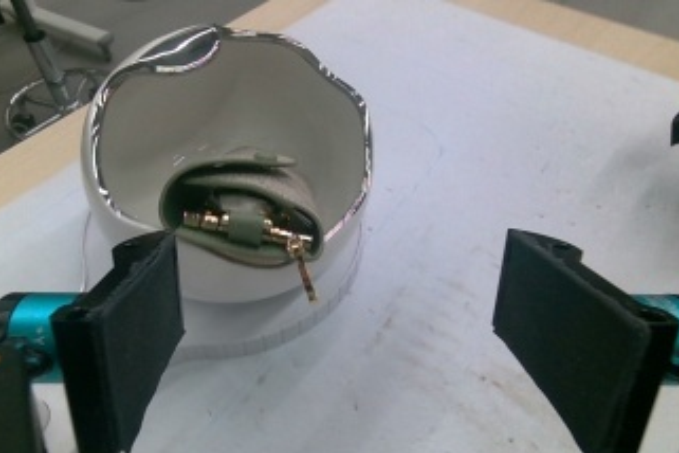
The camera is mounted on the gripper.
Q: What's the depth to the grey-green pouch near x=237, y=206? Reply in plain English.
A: Roughly 170 millimeters from the viewpoint.
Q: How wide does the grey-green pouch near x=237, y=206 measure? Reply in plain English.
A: Roughly 58 millimeters.
